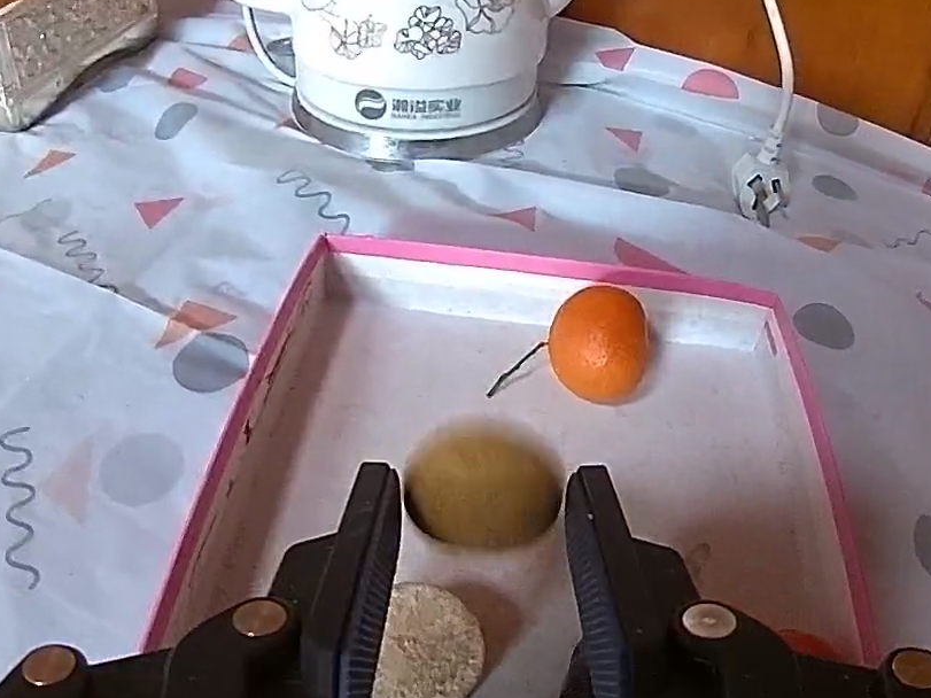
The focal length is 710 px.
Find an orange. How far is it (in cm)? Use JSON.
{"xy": [598, 343], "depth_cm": 23.3}
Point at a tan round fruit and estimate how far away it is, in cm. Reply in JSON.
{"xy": [481, 487], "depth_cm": 11.1}
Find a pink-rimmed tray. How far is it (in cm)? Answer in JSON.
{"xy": [822, 450], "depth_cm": 20.9}
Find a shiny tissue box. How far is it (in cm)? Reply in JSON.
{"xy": [32, 25], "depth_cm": 36.4}
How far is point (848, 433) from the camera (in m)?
0.246
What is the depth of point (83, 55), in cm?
42.1
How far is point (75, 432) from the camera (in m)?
0.222
